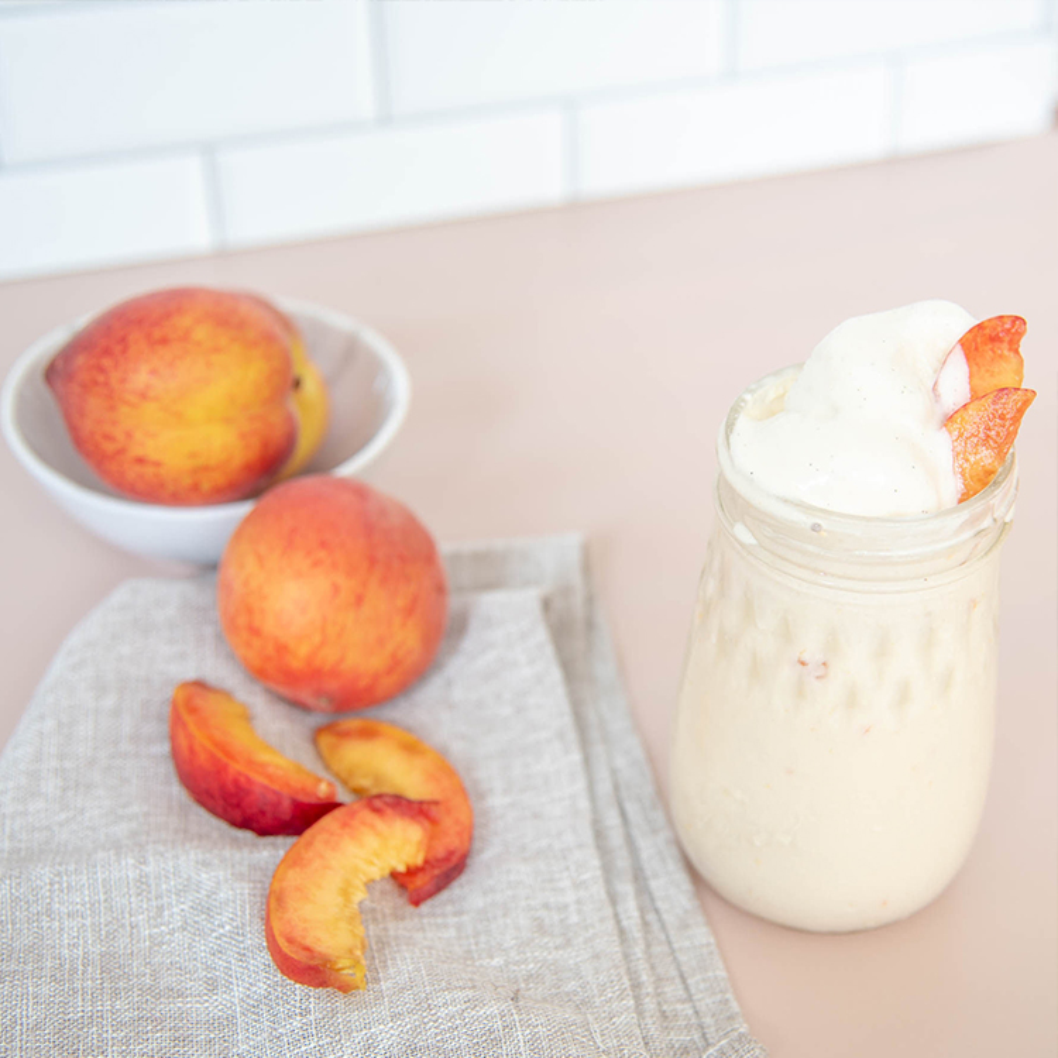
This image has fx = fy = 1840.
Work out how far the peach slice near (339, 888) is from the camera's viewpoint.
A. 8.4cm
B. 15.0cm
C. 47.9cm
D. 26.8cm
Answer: C. 47.9cm
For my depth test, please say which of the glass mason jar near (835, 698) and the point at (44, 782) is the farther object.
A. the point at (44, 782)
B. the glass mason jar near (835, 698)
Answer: A. the point at (44, 782)
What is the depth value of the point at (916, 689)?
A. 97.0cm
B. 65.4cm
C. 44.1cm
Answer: C. 44.1cm
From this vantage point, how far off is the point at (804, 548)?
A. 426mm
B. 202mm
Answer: A. 426mm
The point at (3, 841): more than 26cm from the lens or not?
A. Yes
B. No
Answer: A. Yes
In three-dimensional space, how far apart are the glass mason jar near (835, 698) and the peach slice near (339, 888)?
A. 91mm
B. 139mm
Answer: B. 139mm
